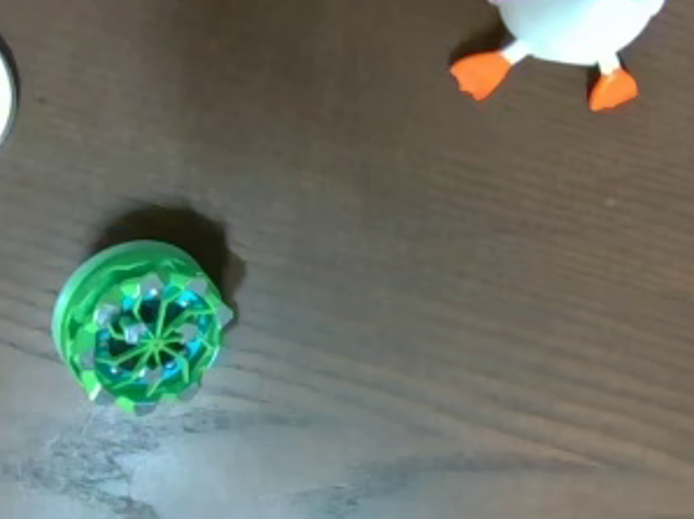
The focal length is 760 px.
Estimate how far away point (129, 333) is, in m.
0.227
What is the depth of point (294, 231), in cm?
26.4
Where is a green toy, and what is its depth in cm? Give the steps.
Position in the image: (143, 315)
Edge pixels: (93, 259), (189, 394)
Size in pixels = √((189 - 93)² + (394 - 259)²) = 166 px
Physical size ≈ 5.2 cm
Depth = focal length × physical size / size in pixels = 760 × 5.2 / 166 = 23.8 cm
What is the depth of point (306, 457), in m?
0.276
